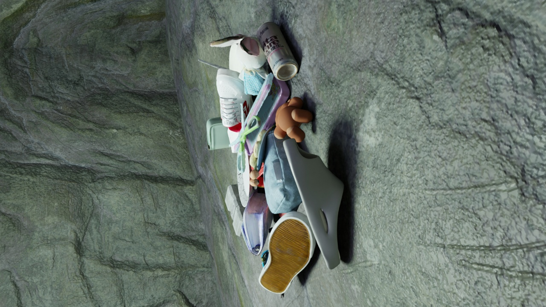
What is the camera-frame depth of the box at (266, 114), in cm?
93.8
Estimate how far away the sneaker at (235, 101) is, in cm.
105.9
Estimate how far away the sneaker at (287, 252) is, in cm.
94.0
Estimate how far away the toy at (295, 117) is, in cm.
82.3
